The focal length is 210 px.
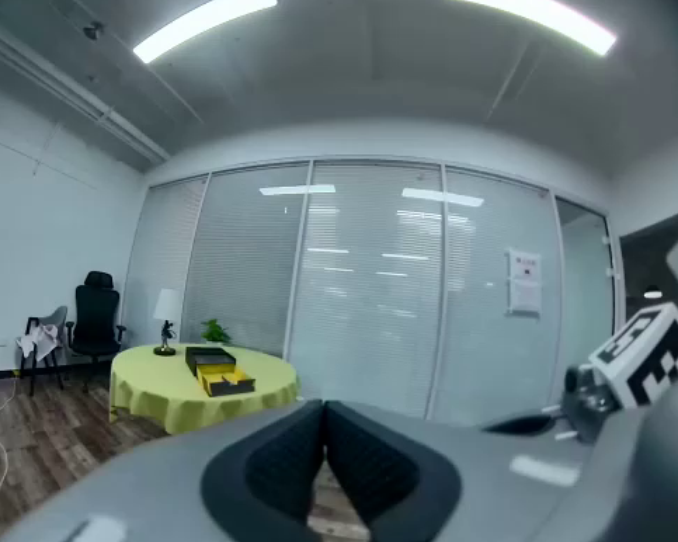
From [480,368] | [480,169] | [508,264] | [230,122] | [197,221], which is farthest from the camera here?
[230,122]

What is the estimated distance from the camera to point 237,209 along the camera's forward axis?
1791 millimetres

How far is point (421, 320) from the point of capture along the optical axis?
1.440 metres

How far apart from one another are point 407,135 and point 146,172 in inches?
126.57

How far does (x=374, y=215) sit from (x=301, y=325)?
3.309 feet

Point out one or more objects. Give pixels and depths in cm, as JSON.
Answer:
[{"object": "box", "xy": [218, 369], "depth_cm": 83.1}]

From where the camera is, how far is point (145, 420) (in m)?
1.030

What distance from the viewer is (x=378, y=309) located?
1487 mm

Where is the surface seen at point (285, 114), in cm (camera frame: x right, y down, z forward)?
(-52.2, -167.8, 196.5)

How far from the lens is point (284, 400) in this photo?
824 millimetres

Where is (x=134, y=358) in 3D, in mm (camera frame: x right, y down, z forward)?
(-1018, 417, 717)

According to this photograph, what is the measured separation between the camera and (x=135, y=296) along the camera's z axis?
1757 millimetres

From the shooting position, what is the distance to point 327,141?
182.7 cm

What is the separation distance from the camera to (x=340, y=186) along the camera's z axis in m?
1.725

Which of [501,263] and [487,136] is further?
[487,136]

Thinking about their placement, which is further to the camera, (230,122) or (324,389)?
(230,122)

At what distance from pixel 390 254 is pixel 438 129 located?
4.389ft

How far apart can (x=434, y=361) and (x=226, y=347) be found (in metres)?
1.550
